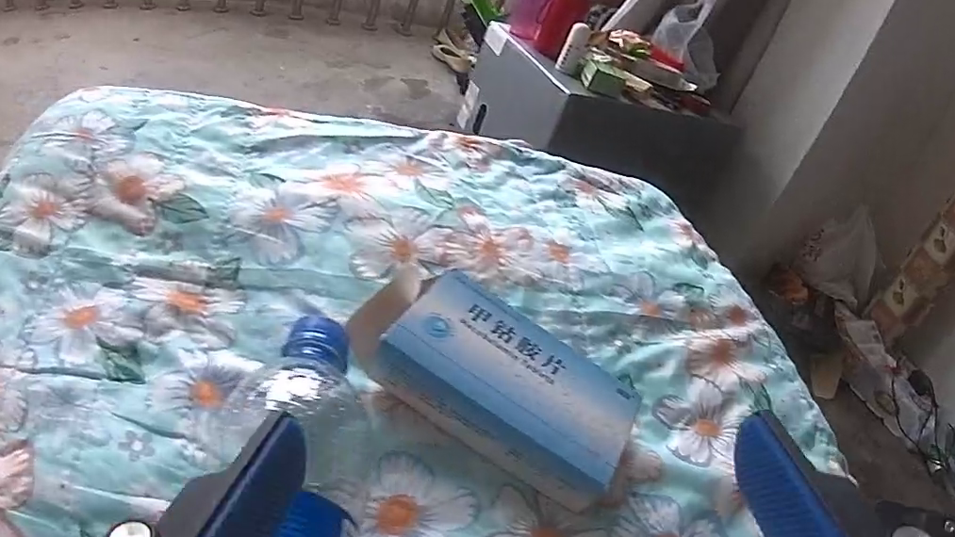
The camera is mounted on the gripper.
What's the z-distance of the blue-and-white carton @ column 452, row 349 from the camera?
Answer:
approx. 10.7 inches
